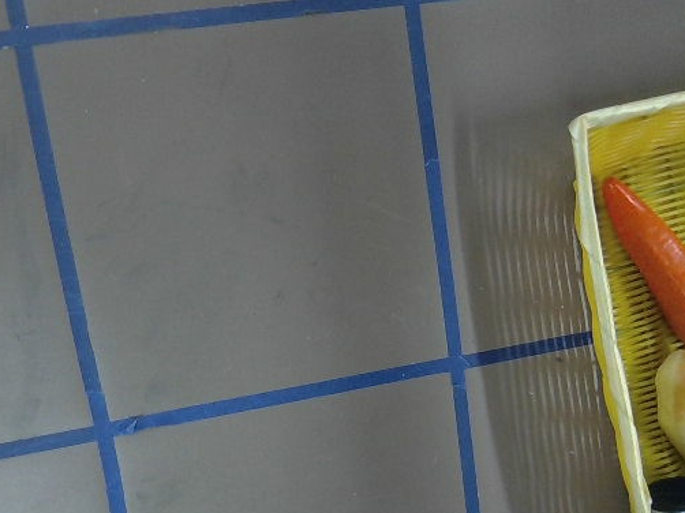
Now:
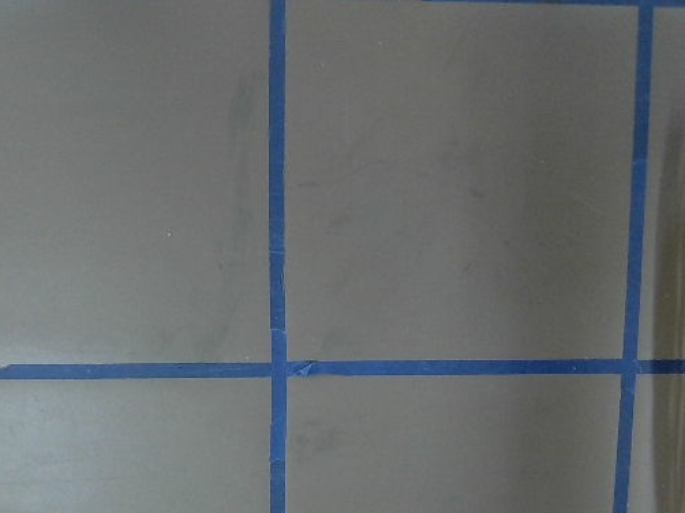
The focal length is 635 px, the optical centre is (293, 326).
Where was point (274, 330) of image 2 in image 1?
[90, 393]
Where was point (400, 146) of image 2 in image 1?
[186, 183]
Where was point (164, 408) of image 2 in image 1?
out of view
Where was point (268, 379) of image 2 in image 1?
[93, 444]
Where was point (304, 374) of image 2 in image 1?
[131, 431]
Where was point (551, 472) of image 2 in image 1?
[400, 478]
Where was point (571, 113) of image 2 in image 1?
[355, 124]
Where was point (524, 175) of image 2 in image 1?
[319, 193]
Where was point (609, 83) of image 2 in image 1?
[388, 88]
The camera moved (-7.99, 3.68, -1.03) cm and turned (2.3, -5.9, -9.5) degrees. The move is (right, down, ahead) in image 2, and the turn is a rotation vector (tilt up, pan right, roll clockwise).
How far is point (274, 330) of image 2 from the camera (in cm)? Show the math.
Same point in image 1: (90, 393)
Lens distortion: small
Corrected for the turn = (90, 393) rotated by (-2.3, 5.9, 9.5) degrees = (149, 388)
Disparity in x = 149 - 274 = -125 px
Pixels from centre = 149 - 293 = -144 px
Depth = (focal length * move right - pixels from centre * move ahead) / disparity = (635 * (-7.99) - (-144) * (-1.03)) / (-125) = (-5073.65 - 148.32) / (-125) = -5221.97 / (-125) = 41.8 cm
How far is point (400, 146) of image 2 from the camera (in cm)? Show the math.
Same point in image 1: (186, 183)
Lens distortion: small
Corrected for the turn = (186, 183) rotated by (-2.3, 5.9, 9.5) degrees = (275, 201)
Disparity in x = 275 - 400 = -125 px
Pixels from centre = 275 - 293 = -18 px
Depth = (focal length * move right - pixels from centre * move ahead) / disparity = (635 * (-7.99) - (-18) * (-1.03)) / (-125) = (-5073.65 - 18.54) / (-125) = -5092.19 / (-125) = 40.7 cm
